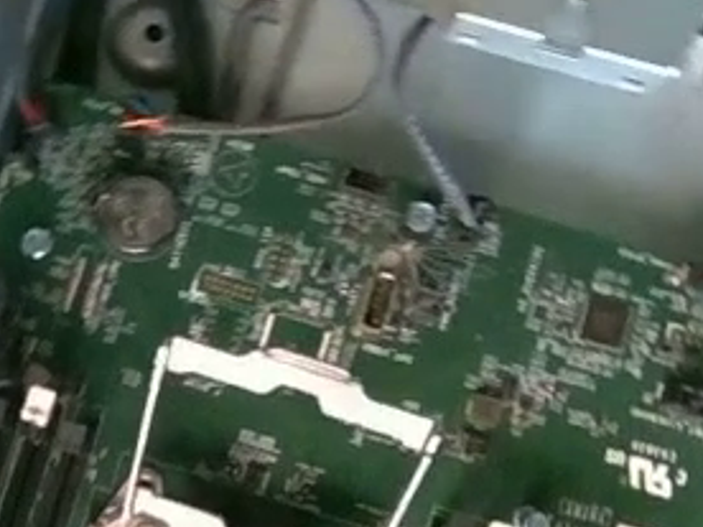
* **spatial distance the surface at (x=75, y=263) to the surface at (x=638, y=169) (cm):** 16
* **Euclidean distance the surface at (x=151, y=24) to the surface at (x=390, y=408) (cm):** 12
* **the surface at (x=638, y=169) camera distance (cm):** 30
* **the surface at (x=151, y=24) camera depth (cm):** 26
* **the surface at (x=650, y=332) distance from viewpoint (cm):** 27
